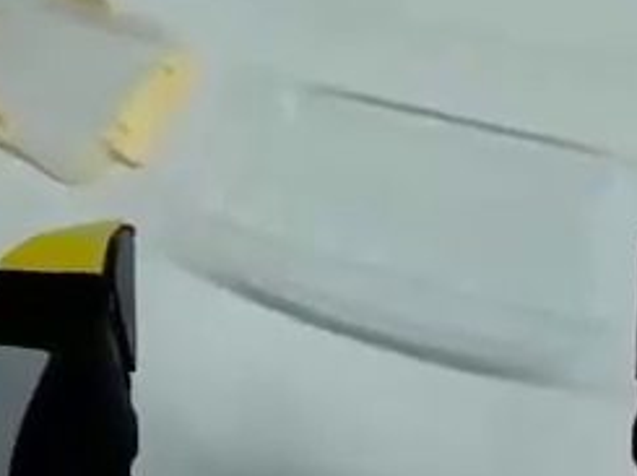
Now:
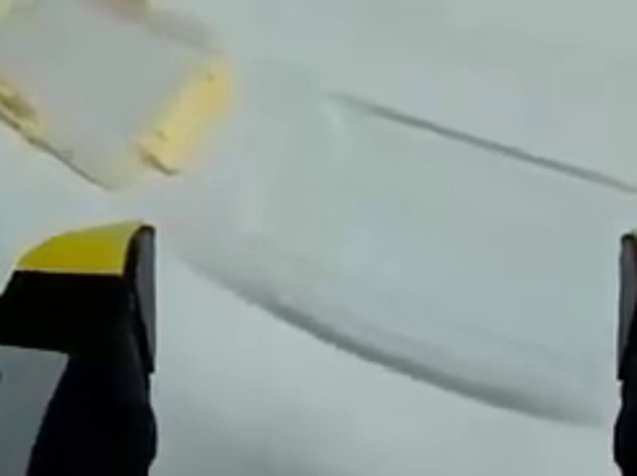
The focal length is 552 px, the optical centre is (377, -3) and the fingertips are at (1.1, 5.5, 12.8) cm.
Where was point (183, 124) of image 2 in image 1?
[144, 117]
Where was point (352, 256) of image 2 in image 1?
[322, 236]
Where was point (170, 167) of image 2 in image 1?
[133, 160]
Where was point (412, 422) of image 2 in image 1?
[398, 398]
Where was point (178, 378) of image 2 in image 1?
[159, 370]
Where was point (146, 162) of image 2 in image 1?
[111, 157]
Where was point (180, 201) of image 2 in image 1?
[145, 193]
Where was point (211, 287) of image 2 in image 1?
[185, 276]
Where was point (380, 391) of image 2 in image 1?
[364, 369]
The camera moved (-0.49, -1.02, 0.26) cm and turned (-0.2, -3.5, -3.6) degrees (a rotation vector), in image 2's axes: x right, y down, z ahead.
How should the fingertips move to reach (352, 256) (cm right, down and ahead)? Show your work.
Same point in image 1: (322, 236)
Lens distortion: too large to triangulate
Depth by eye: about 20.4 cm
Right of the camera: about -1.0 cm
Down from the camera: about 10.4 cm
From the fingertips = (right, down, depth) - fingertips = (-1.0, 10.4, 20.4) - (1.1, 5.5, 12.8) = (-2.1, 4.9, 7.6) cm
Between the fingers? no
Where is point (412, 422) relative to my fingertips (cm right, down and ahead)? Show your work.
Same point in image 1: (398, 398)
Lens distortion: too large to triangulate
Depth by eye: about 15.0 cm
Right of the camera: about 1.2 cm
Down from the camera: about 14.8 cm
From the fingertips = (right, down, depth) - fingertips = (1.2, 14.8, 15.0) - (1.1, 5.5, 12.8) = (0.1, 9.3, 2.2) cm
Between the fingers? no
